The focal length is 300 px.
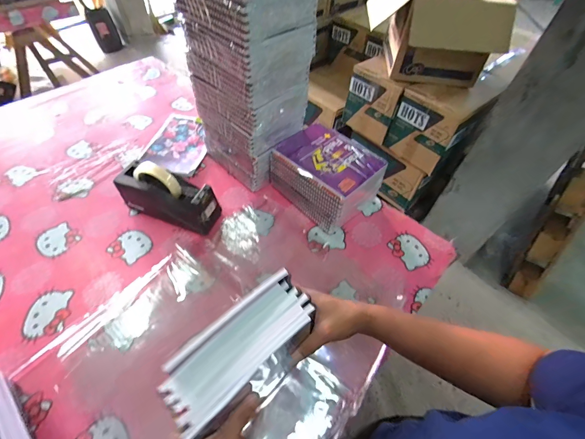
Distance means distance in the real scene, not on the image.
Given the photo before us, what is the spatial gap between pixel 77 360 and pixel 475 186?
4.926ft

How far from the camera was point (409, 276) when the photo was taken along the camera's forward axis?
1.942ft

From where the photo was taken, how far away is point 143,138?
0.811 metres

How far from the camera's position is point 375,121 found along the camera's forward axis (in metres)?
1.393

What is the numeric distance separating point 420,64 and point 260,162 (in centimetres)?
92.1

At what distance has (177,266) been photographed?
57.1 centimetres

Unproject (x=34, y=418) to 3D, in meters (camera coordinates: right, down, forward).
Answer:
(-0.370, 0.284, 0.422)

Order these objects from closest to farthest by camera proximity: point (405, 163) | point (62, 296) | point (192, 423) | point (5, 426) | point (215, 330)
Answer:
point (192, 423) < point (215, 330) < point (5, 426) < point (62, 296) < point (405, 163)

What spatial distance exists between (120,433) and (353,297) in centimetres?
41.4

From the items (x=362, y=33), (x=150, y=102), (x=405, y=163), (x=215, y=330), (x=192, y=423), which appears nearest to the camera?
(x=192, y=423)

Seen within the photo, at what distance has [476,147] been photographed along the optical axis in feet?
3.891

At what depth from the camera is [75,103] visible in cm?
89.8

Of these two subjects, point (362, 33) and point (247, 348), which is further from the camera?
point (362, 33)

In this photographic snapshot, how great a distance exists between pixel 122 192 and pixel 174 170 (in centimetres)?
15.1

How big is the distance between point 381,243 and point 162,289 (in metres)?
0.448

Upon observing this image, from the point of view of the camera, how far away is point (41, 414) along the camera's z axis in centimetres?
42.7

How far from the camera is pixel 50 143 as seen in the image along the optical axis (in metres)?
0.774

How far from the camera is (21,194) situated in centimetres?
66.2

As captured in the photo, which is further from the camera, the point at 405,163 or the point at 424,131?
the point at 405,163

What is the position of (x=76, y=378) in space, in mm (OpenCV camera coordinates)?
(-338, 248, 461)

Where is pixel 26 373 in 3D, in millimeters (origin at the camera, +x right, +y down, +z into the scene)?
(-414, 240, 455)

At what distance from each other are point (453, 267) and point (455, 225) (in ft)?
0.742

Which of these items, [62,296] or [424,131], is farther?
[424,131]
